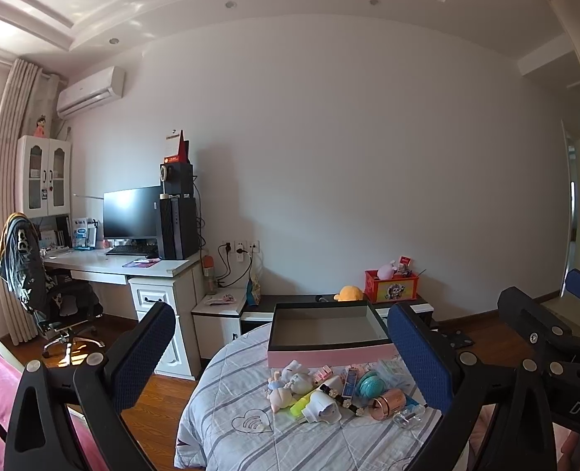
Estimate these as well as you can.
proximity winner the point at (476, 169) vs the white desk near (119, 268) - the white desk near (119, 268)
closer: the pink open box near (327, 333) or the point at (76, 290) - the pink open box near (327, 333)
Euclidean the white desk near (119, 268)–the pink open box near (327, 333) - 1.2 m
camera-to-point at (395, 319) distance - 0.1 m
